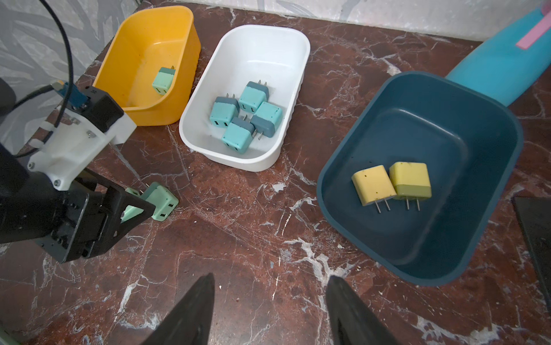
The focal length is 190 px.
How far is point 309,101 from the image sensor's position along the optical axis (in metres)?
0.36

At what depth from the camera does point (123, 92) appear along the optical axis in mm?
402

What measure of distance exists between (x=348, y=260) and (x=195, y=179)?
0.872ft

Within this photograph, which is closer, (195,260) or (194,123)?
(195,260)

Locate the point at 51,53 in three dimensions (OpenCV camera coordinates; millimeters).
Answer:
(-516, -266, 459)

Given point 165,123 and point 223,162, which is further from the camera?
point 165,123

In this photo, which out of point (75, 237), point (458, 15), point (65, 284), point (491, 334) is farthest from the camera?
point (458, 15)

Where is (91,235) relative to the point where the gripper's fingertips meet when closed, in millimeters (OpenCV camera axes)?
(-173, 5, 93)

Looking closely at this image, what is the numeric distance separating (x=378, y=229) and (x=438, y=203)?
9.0cm

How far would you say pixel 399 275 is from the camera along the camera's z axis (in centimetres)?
19.3

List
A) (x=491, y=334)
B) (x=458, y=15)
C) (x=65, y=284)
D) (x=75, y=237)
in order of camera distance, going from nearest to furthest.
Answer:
(x=75, y=237)
(x=491, y=334)
(x=65, y=284)
(x=458, y=15)

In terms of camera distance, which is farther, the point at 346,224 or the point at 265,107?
the point at 265,107

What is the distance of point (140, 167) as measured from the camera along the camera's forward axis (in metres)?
0.36

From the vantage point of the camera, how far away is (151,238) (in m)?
0.31

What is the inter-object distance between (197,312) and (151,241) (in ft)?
0.94

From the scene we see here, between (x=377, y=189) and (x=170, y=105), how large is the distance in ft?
1.15

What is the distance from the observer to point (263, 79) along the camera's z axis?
1.273ft

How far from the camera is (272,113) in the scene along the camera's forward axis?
0.33 meters

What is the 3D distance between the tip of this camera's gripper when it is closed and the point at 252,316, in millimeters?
203

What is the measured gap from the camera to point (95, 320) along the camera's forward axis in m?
0.28

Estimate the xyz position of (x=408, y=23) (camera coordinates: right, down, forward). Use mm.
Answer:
(291, -293, 404)

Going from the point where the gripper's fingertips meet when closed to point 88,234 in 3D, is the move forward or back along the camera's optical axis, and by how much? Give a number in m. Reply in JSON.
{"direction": "forward", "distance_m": 0.091}

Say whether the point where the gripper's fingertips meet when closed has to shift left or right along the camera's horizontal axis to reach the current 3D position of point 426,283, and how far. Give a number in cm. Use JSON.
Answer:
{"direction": "right", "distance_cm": 15.5}

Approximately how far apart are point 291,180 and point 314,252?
105mm

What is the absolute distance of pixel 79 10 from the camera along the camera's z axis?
0.48 m

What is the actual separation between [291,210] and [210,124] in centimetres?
20.8

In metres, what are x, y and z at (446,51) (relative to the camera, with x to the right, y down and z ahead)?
(0.328, -0.211, 0.357)
